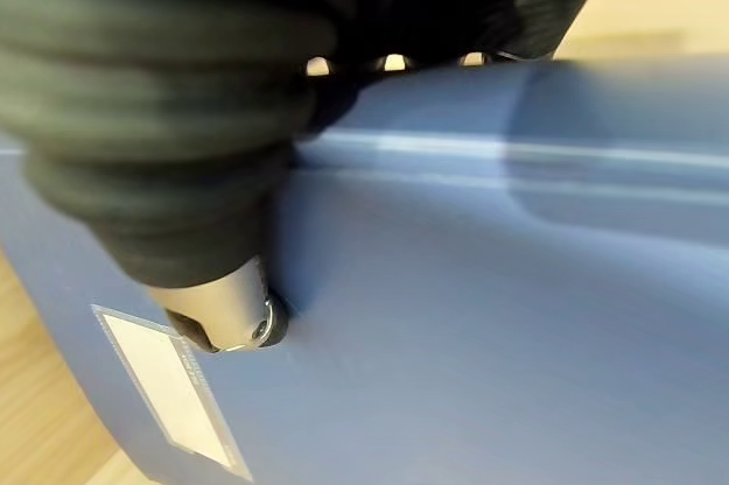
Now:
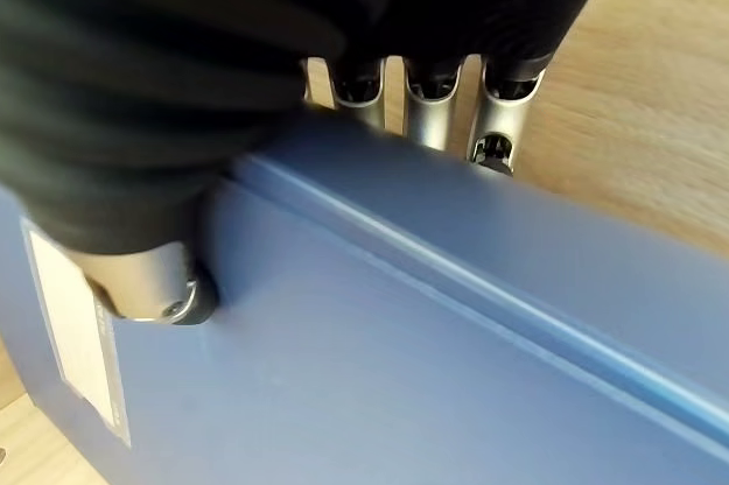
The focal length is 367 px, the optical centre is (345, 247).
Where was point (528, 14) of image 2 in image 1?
on the gripper
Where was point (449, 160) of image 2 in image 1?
on the gripper
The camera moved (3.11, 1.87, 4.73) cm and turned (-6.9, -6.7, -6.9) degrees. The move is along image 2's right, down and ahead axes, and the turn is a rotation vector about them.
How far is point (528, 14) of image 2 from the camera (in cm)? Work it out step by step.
Same point in image 1: it moves with the camera, so can't triangulate
Depth ≈ 6.9 cm
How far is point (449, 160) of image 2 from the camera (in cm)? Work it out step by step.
Same point in image 1: it moves with the camera, so can't triangulate
Depth ≈ 8.5 cm
